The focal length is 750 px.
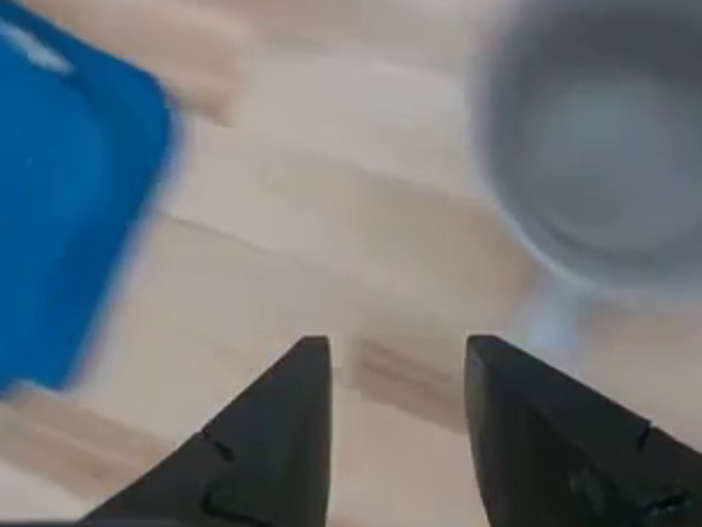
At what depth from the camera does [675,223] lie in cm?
28.2

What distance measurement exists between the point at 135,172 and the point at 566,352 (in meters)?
0.189

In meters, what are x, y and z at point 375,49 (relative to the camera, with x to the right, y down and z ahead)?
(0.009, -0.086, 0.299)

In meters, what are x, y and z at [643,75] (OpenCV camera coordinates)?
(0.109, -0.071, 0.280)

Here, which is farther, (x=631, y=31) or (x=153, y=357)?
(x=153, y=357)

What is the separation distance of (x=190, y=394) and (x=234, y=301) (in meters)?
0.045

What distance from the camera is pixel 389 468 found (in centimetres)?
30.8

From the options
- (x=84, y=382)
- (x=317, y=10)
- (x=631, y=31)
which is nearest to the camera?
(x=631, y=31)

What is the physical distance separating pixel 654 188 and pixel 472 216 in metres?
0.068

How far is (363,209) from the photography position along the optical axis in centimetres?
30.4

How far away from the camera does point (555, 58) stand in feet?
0.937

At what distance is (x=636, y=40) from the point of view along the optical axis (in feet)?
0.917

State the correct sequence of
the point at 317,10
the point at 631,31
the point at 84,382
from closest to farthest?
the point at 631,31
the point at 317,10
the point at 84,382

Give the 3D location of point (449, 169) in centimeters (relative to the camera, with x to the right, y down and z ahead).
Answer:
(3.8, -3.7, 29.6)

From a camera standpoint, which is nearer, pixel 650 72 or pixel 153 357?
pixel 650 72

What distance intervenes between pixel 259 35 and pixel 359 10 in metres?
0.043

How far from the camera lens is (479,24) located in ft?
0.954

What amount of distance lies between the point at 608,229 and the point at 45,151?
23.3cm

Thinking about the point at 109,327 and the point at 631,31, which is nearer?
the point at 631,31

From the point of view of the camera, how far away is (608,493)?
0.064 meters

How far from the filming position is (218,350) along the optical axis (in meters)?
0.319

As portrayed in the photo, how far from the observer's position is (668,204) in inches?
11.10

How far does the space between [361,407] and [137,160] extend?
5.45 inches
